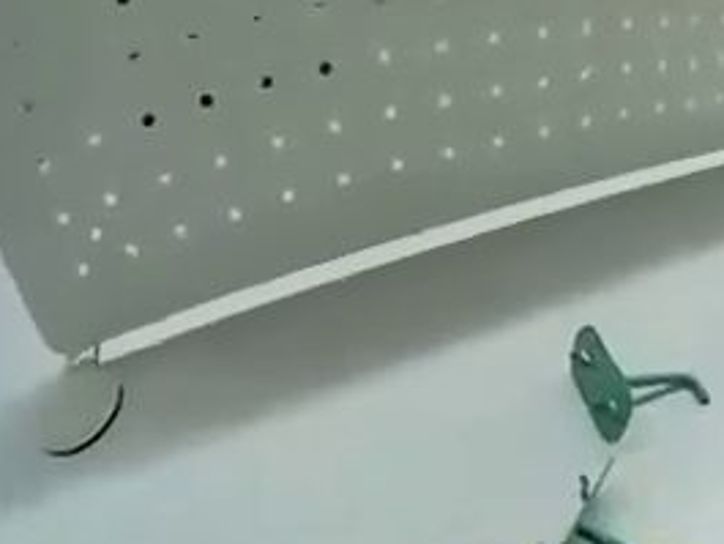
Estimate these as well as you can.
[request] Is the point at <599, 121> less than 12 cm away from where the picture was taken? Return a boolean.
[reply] False
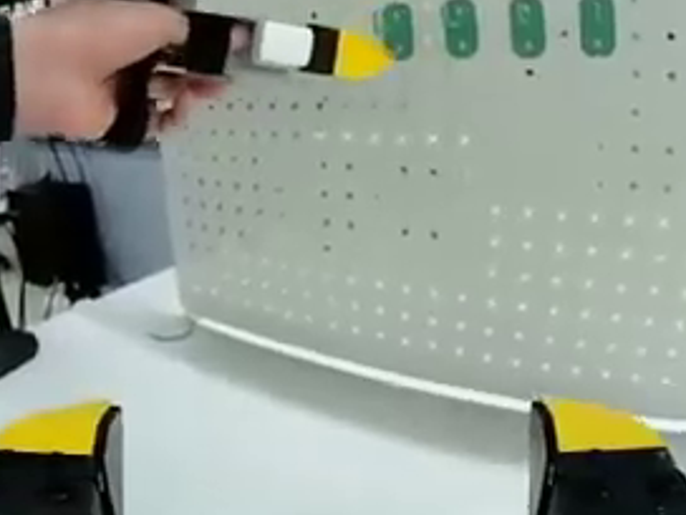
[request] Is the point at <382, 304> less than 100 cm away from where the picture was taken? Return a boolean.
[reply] True
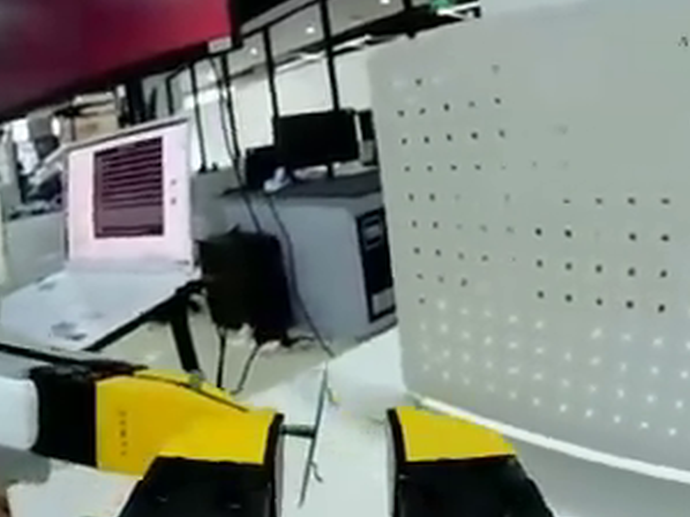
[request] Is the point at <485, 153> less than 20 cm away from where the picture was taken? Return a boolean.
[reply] False
